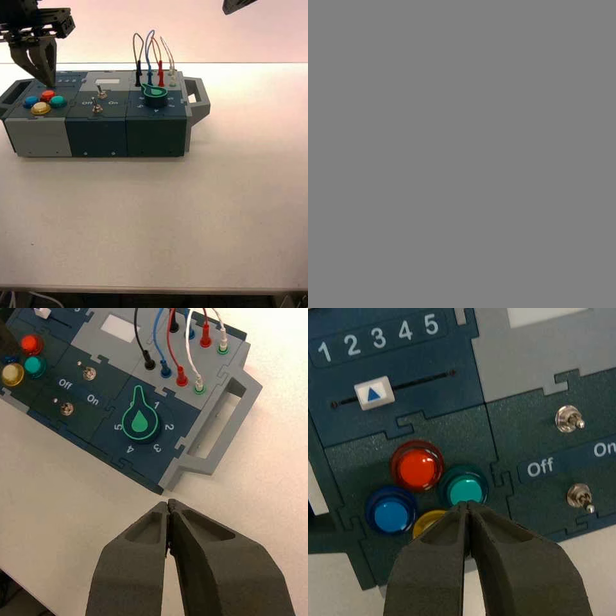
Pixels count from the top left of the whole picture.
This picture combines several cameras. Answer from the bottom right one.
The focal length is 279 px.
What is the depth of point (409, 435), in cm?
16.6
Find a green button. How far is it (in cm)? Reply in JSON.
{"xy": [465, 489], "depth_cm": 17.0}
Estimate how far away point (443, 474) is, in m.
0.174
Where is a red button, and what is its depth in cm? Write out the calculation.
Position in the image: (417, 468)
Opposite edges: (393, 453), (441, 477)
Size in the image = √((441 − 393)² + (477 − 453)²) = 54 px
Physical size ≈ 3.2 cm
Depth = focal length × physical size / size in the image = 279 × 3.2 / 54 = 16.5 cm
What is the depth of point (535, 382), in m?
0.168
